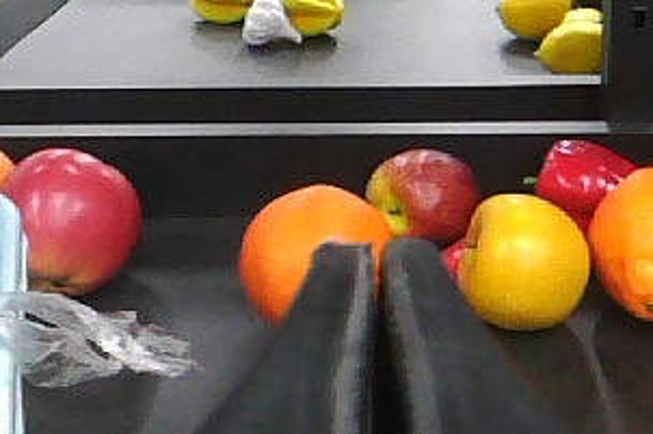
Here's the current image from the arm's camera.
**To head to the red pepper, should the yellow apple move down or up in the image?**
up

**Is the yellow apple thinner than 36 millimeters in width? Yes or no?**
no

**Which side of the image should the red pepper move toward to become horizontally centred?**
left

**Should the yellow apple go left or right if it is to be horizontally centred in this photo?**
left

